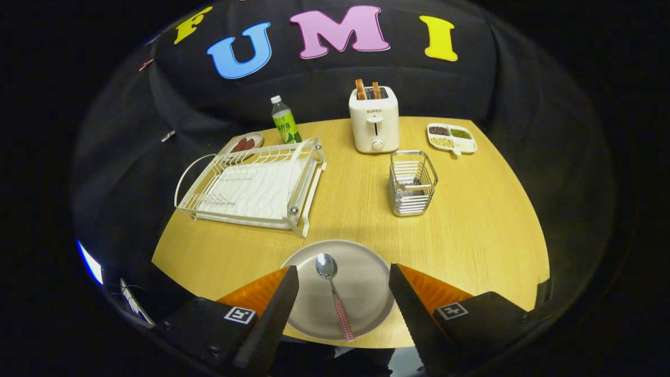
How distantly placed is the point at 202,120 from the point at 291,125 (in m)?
0.671

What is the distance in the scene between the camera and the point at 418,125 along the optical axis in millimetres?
571

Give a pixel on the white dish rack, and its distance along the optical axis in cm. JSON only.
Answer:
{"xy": [254, 185], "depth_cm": 48.7}

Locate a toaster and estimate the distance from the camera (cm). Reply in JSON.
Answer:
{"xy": [374, 120], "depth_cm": 40.1}

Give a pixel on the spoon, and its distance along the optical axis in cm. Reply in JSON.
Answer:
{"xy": [334, 293], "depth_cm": 25.3}

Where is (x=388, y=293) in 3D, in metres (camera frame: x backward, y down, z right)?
(-0.232, 0.183, 0.080)

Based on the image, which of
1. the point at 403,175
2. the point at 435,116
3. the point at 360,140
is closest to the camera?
the point at 403,175

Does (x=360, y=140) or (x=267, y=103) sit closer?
(x=360, y=140)

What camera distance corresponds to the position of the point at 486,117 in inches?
25.45

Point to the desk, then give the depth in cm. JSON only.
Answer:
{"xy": [487, 222], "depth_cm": 27.3}

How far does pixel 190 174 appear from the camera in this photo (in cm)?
81.1

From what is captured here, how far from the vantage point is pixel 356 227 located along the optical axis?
0.345 metres

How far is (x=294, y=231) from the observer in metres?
0.332

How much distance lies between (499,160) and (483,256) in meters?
0.351

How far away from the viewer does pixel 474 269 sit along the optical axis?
220mm

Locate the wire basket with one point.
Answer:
[412,182]

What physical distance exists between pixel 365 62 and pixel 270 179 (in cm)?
60.6

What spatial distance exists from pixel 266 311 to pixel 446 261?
0.295m

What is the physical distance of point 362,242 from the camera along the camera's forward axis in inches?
12.53

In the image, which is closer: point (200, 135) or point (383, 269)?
point (383, 269)

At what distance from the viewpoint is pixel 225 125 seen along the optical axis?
2.656 ft

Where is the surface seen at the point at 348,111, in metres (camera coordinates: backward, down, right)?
(-0.737, -0.379, 0.052)

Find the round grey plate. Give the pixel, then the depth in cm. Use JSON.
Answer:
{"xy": [368, 279], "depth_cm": 25.9}
